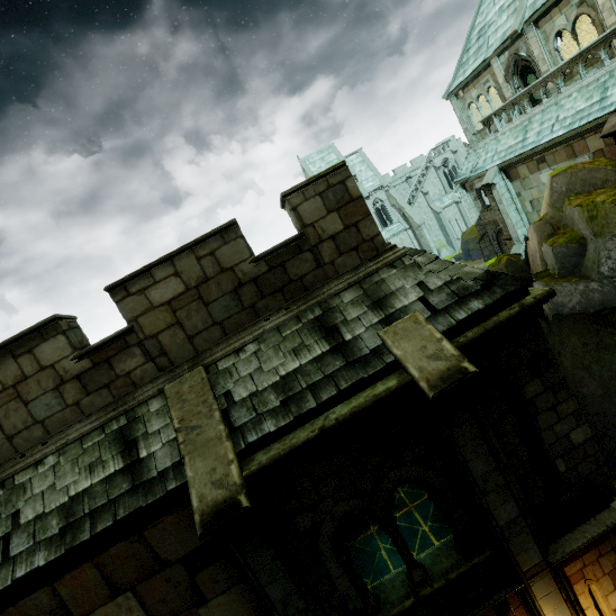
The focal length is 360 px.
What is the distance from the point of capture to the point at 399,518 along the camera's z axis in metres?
8.97

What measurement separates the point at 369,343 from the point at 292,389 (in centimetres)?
152

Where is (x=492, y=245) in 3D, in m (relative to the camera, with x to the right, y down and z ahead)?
(13.87, -4.71, 27.40)

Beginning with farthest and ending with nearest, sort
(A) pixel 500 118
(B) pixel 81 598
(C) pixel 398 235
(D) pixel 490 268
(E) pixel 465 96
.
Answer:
(C) pixel 398 235
(E) pixel 465 96
(A) pixel 500 118
(D) pixel 490 268
(B) pixel 81 598

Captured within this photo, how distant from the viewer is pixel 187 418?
6.09 meters

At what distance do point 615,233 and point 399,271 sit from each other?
10.00 metres

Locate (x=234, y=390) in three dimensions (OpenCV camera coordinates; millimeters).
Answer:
(-1292, 1440, 6269)

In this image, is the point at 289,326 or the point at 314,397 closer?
the point at 314,397

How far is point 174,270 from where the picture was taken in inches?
258

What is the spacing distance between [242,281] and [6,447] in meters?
5.22

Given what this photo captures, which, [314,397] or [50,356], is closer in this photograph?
[314,397]

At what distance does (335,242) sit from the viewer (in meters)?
6.93

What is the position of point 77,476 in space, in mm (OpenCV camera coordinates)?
(-3930, 2852, 6031)

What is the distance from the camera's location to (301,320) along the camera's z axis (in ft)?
21.8

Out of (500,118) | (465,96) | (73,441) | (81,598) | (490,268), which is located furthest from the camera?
(465,96)

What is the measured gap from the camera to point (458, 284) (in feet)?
21.2

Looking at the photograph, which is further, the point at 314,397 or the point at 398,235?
the point at 398,235

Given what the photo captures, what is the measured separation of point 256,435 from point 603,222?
13.5m

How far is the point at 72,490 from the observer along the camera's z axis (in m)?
5.93

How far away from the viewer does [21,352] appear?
6296 mm

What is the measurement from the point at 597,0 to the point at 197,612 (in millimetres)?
23968

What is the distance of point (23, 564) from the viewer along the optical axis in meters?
5.45

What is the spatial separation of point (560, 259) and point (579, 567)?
10.6m
